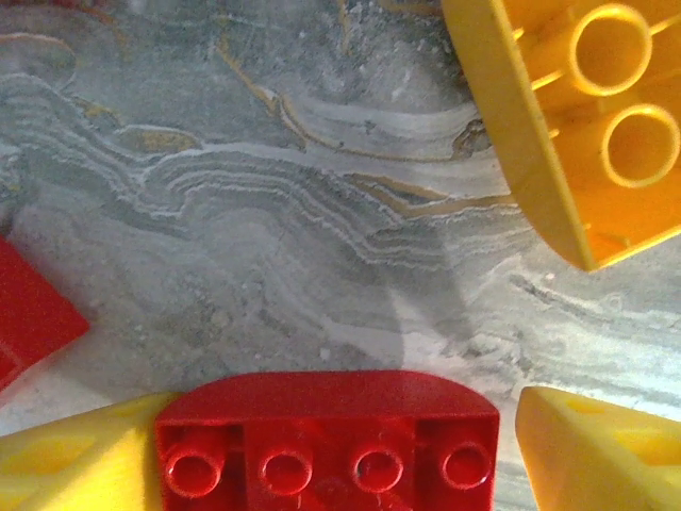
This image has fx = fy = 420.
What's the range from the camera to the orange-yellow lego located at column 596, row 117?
6.8 cm
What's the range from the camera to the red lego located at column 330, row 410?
7.7 cm
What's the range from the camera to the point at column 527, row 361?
9.6 cm
